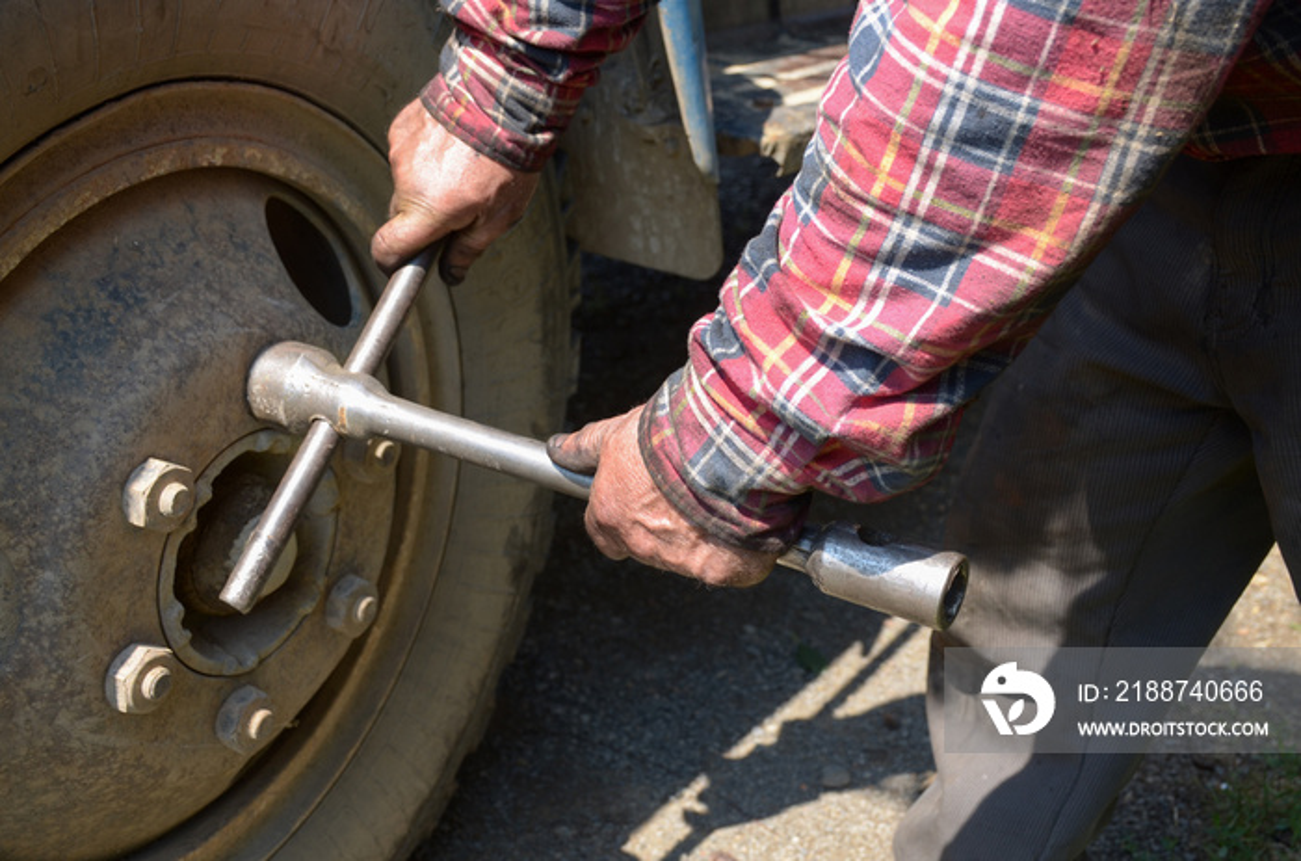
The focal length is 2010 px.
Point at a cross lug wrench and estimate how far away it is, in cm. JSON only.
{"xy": [389, 417], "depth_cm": 111.5}
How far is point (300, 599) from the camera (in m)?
1.223
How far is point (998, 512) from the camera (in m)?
1.328
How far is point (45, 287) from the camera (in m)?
1.073
